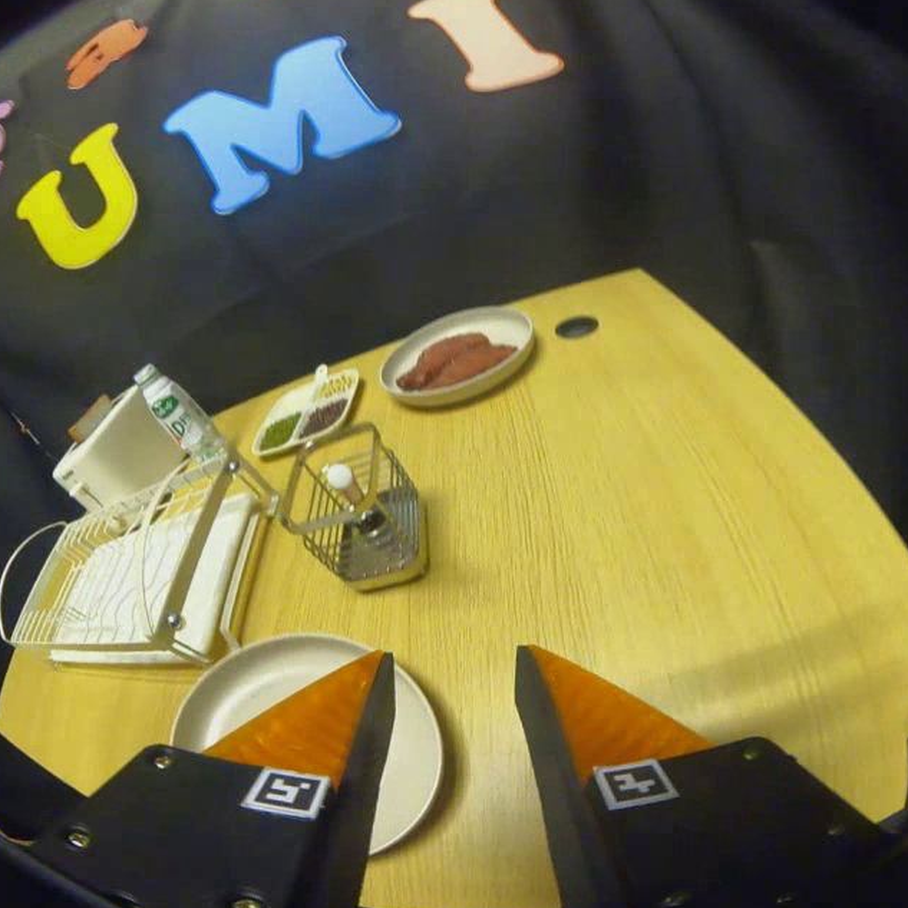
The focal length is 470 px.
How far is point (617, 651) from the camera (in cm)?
24.0
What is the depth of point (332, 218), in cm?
62.4
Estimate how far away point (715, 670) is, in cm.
20.4
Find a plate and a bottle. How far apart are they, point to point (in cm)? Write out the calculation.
Plate: at (504, 323), depth ~ 59.6 cm
Bottle: at (178, 413), depth ~ 56.8 cm
Offset across the image ~ 46.9 cm
Depth offset = 59.6 - 56.8 = 2.8 cm
Straight-line distance = sqrt(offset across the image**2 + depth offset**2) = sqrt(46.9**2 + 2.8**2) = 47.0 cm
